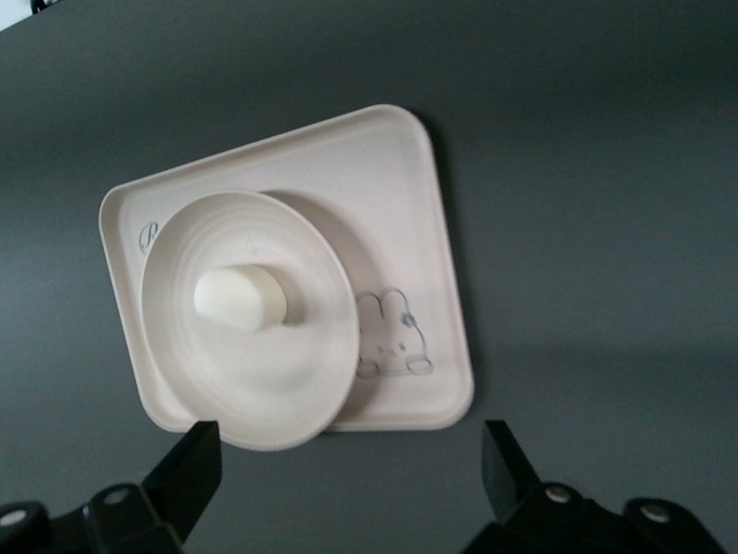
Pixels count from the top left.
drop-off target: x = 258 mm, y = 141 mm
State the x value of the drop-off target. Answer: The x value of the drop-off target is 258 mm.
Is the bun at column 239, row 297 less than 470 millimetres from the camera? (Y/N) Answer: Y
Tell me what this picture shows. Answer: A robot gripper's two black fingers are near a round pale plate holding a small white rounded object, with the plate sitting on a rectangular tray decorated with a cartoon drawing.
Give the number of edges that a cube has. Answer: Twelve
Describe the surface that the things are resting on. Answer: A plain dark grey surface
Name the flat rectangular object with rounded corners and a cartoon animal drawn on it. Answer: A tray
